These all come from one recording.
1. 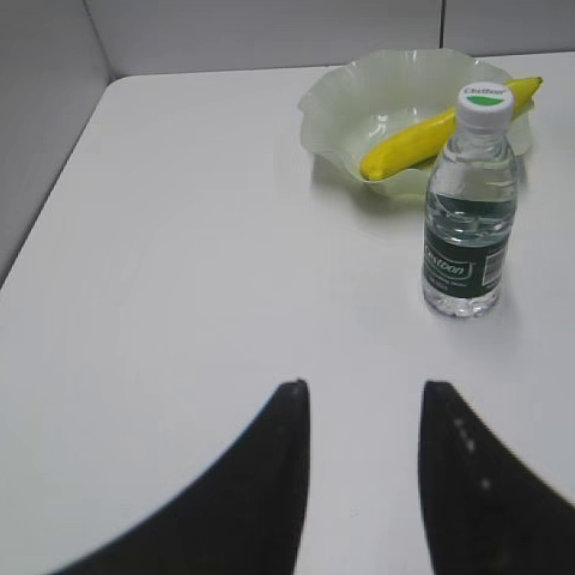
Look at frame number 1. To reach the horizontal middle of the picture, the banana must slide left.
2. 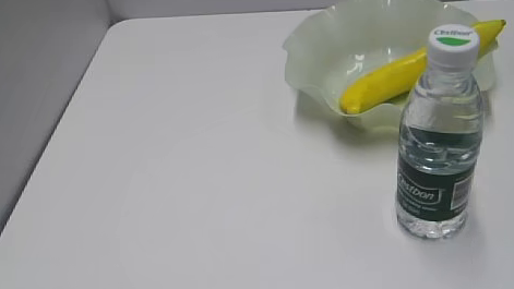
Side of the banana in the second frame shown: right.
